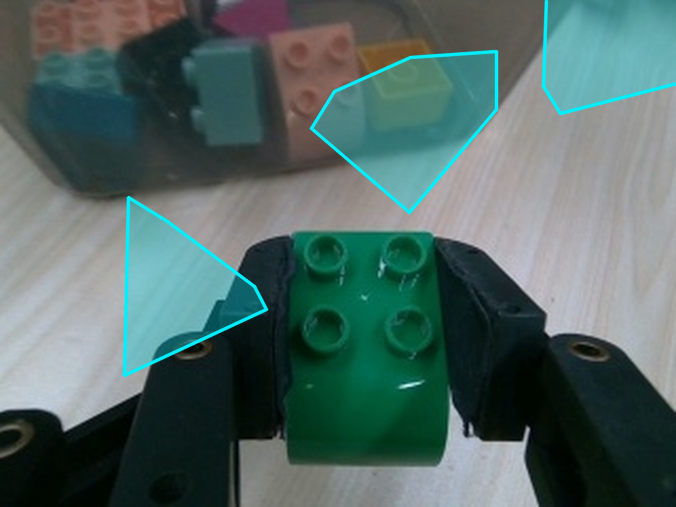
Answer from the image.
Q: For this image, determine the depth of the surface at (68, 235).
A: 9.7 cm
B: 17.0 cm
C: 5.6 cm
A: B
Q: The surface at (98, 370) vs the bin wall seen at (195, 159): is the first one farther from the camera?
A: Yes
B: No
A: B
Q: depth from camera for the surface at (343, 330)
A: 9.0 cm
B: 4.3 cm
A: A
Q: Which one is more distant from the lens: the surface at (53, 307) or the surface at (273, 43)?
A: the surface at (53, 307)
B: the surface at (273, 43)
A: A
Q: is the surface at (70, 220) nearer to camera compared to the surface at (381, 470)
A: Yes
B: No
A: B
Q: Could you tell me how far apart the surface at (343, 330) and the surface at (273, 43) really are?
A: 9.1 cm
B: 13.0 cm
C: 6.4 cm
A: A
